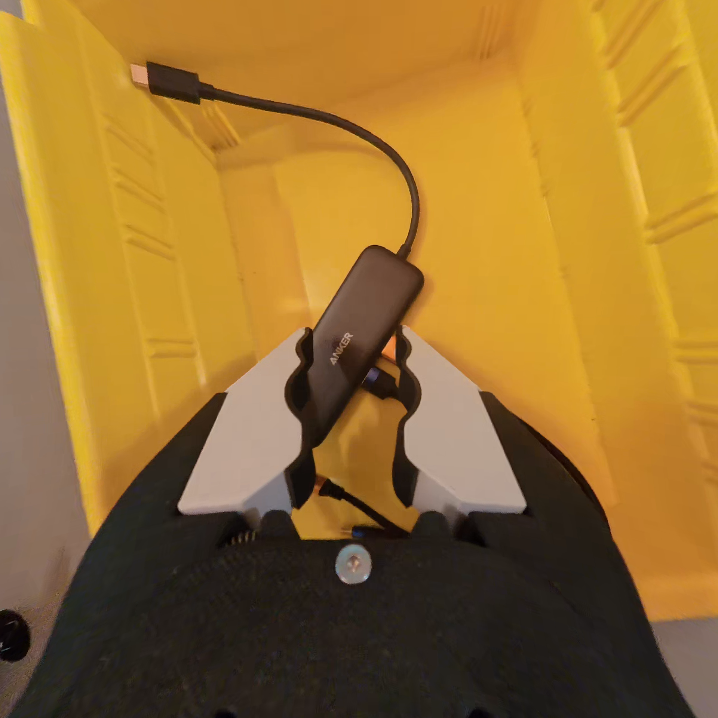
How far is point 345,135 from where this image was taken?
0.594ft

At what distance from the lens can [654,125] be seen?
104 mm

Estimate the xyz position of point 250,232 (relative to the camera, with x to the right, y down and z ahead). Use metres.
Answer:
(-0.068, -0.079, 0.189)

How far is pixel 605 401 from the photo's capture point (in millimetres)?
154

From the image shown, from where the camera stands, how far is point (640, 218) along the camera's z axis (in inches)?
4.56

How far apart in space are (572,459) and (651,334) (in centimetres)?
7.8

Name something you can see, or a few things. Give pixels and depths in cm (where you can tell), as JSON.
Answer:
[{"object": "dark grey hub", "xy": [361, 338], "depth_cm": 16.9}, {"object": "yellow bin", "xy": [582, 194], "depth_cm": 14.0}, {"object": "dark cable plug", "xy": [379, 382]}]

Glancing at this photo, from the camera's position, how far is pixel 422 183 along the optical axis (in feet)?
0.574

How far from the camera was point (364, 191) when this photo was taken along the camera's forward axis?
7.08 inches

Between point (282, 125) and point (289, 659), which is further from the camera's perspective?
point (282, 125)

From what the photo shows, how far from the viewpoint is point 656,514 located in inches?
5.43

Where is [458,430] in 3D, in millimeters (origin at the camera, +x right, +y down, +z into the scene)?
(27, 19, 80)

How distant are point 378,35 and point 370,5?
0.013 m

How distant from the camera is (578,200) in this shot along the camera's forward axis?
0.143 meters

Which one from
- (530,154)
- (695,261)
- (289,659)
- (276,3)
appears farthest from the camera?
(530,154)

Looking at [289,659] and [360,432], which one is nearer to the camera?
[289,659]

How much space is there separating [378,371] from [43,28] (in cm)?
18.6

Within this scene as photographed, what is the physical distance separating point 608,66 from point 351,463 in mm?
212
